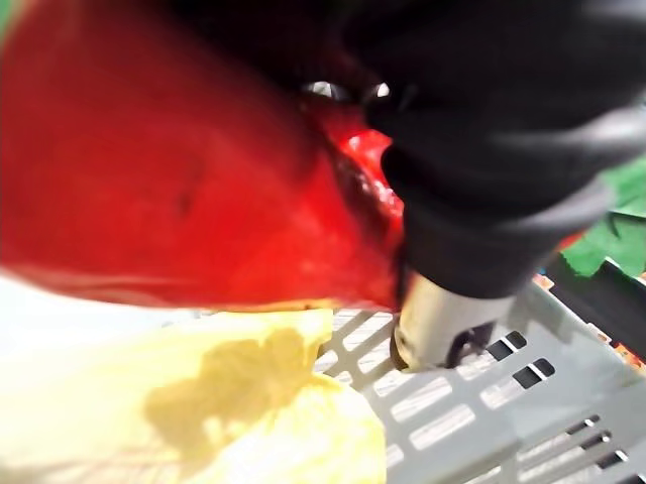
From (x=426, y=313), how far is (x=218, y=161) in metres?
0.082

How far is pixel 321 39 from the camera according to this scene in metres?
0.066

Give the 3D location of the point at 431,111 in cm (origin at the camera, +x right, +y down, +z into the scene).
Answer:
(2.0, -2.8, 6.1)

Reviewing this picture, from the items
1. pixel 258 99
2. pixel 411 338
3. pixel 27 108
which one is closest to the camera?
pixel 27 108

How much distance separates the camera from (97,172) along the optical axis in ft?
0.222

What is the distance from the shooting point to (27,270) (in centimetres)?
7.2

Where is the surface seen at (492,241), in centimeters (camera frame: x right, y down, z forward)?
(3.9, -0.2, 7.4)

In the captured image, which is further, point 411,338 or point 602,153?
point 411,338

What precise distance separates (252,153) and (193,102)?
0.057 feet

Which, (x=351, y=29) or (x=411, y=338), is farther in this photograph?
(x=411, y=338)

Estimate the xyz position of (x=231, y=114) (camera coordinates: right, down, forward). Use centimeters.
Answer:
(-2.5, -3.4, 7.6)

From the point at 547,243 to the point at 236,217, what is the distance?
3.14 inches

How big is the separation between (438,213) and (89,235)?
8.5cm

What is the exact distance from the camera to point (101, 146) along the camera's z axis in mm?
66

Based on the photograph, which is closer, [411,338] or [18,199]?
[18,199]

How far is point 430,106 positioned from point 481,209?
2.7 centimetres

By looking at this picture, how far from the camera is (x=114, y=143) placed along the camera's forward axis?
0.067m

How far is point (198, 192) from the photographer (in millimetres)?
79

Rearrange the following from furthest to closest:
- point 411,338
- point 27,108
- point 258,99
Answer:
point 411,338, point 258,99, point 27,108

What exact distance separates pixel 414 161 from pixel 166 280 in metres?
0.075

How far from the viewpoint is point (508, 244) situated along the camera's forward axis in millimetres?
74

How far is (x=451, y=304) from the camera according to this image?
100mm

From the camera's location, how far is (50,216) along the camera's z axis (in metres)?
0.068
